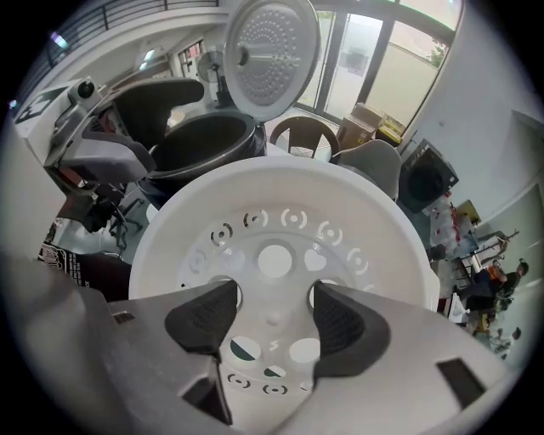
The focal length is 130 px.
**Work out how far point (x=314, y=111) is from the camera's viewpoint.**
263.5 cm

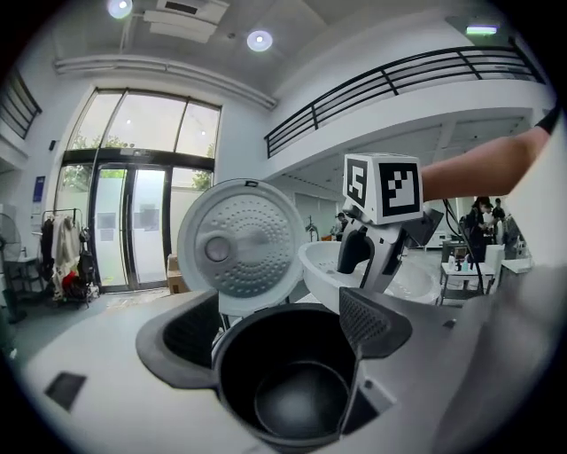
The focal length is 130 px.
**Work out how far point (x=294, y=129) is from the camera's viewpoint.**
293.5 cm

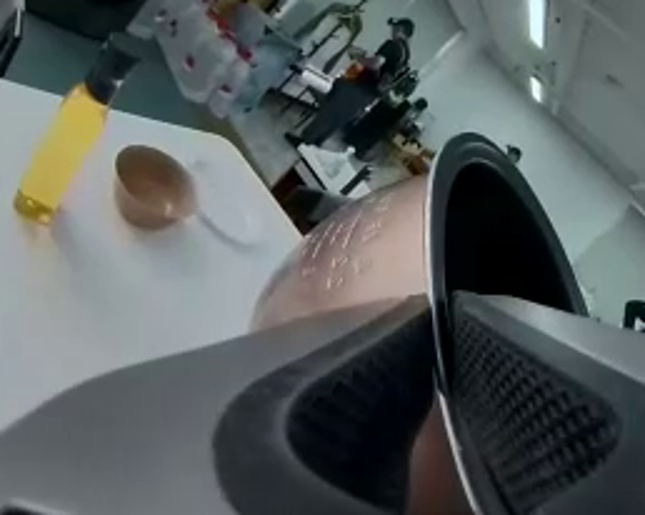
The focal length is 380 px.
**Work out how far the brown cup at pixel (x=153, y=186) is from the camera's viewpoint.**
50.7 cm

